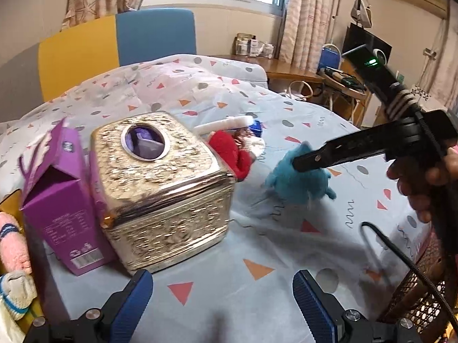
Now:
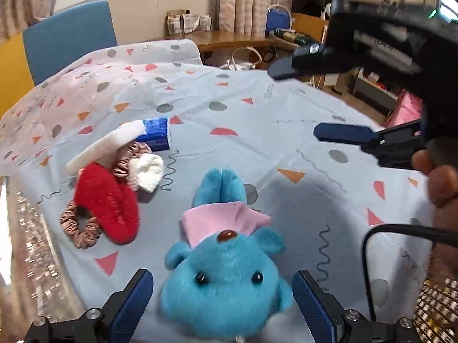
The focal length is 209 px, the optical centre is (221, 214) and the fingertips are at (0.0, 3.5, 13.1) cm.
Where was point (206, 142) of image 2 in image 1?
[282, 143]
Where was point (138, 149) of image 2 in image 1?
[249, 132]
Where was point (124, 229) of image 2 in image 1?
[239, 173]
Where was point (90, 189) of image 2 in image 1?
[223, 144]
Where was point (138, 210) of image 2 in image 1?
[249, 165]
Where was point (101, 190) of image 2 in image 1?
[229, 146]
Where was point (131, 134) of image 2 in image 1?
[250, 122]
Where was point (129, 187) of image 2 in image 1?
[245, 151]
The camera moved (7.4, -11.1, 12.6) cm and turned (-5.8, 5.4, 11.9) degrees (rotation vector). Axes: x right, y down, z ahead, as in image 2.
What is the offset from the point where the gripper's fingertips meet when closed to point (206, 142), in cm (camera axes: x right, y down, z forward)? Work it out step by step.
Match in image 1: (282, 143)
Lens distortion: too large to triangulate
Depth by eye ≈ 27.2 cm
Right of the camera ≈ -2.1 cm
Down from the camera ≈ -9.7 cm
From the fingertips = (right, down, depth) - fingertips = (-2.1, -9.7, 27.2) - (0.0, 3.5, 13.1) = (-2.1, -13.2, 14.1) cm
Between the fingers? no
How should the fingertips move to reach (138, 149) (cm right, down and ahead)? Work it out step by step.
Match in image 1: (249, 132)
Lens distortion: too large to triangulate
Depth by eye ≈ 21.1 cm
Right of the camera ≈ -9.3 cm
Down from the camera ≈ -7.3 cm
From the fingertips = (right, down, depth) - fingertips = (-9.3, -7.3, 21.1) - (0.0, 3.5, 13.1) = (-9.3, -10.8, 8.0) cm
Between the fingers? no
